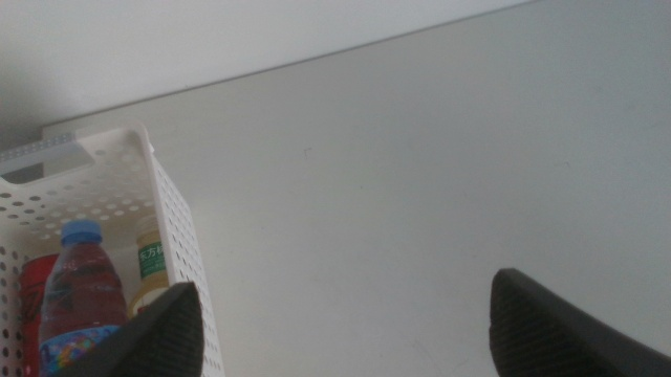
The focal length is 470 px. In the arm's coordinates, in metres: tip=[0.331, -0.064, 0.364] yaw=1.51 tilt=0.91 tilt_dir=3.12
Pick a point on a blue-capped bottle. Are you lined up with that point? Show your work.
Blue-capped bottle: pixel (79, 298)
Going straight down, the gripper lands: below the image
Error right in the image ≈ -0.210 m
Error up in the image ≈ 0.080 m
Image right, in the arm's axes = (cos(yaw), sin(yaw)) = (cos(1.51), sin(1.51)) = (0.061, 0.998)
Image up, in the arm's axes = (-sin(yaw), cos(yaw)) = (-0.998, 0.061)
Move = error right · image right + error up · image up = -0.210 · (0.061, 0.998) + 0.080 · (-0.998, 0.061) = (-0.093, -0.205) m
Goal = tip + move = (0.331, -0.064) + (-0.093, -0.205) = (0.238, -0.269) m
Length of the move = √((-0.093)² + (-0.205)²) = 0.225 m
Lined up (within 0.02 m)? 0.225 ≥ 0.02, so no
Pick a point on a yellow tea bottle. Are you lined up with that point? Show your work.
Yellow tea bottle: pixel (152, 266)
Going straight down, the gripper lands: below the image
Error right in the image ≈ -0.188 m
Error up in the image ≈ 0.129 m
Image right, in the arm's axes = (cos(yaw), sin(yaw)) = (cos(1.51), sin(1.51)) = (0.061, 0.998)
Image up, in the arm's axes = (-sin(yaw), cos(yaw)) = (-0.998, 0.061)
Move = error right · image right + error up · image up = -0.188 · (0.061, 0.998) + 0.129 · (-0.998, 0.061) = (-0.140, -0.180) m
Goal = tip + move = (0.331, -0.064) + (-0.140, -0.180) = (0.191, -0.244) m
Length of the move = √((-0.140)² + (-0.180)²) = 0.228 m
Lined up (within 0.02 m)? 0.228 ≥ 0.02, so no
